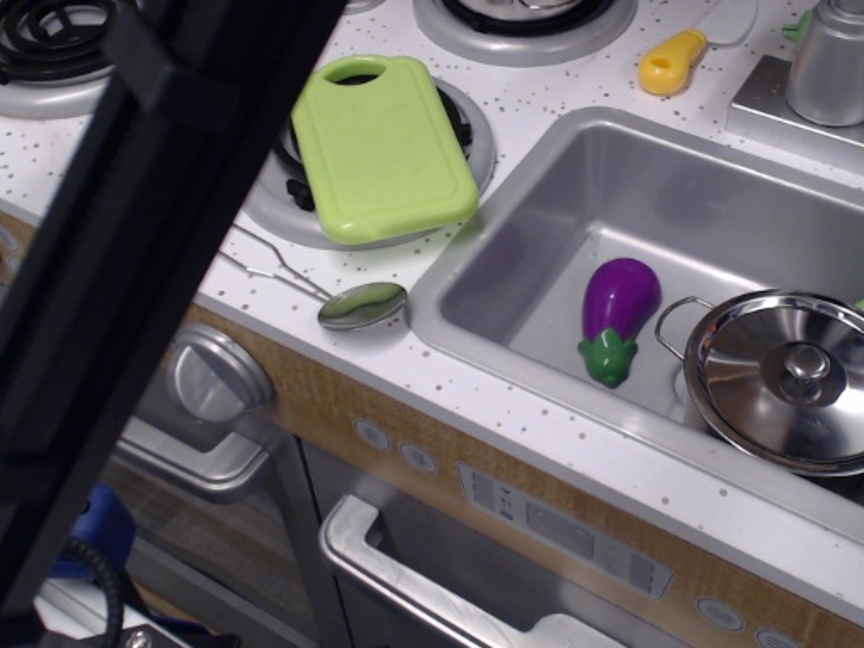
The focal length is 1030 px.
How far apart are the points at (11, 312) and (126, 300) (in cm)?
2.3
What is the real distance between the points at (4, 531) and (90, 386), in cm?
3.1
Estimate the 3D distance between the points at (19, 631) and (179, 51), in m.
0.113
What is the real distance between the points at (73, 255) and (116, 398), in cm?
2.8
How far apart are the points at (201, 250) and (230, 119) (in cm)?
2.4
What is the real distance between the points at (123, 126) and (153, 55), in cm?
1.2
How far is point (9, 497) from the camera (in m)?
0.173
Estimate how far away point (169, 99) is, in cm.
15.3
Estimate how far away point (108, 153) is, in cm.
16.2
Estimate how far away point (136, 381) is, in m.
0.177
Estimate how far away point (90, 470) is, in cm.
18.2
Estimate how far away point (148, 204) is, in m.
0.159
